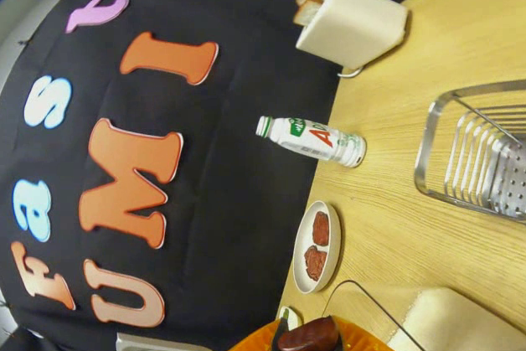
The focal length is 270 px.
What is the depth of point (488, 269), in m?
0.175
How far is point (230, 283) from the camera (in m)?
0.852
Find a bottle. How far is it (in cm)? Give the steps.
Pixel: (303, 136)
Opposite edges: (258, 123), (364, 154)
Span in pixels = √((364 - 258)² + (154 - 123)²) = 110 px
Physical span ≈ 17.4 cm
Distance from the camera = focal length · physical span / span in pixels = 270 · 17.4 / 110 = 42.7 cm
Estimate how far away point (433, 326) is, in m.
0.212
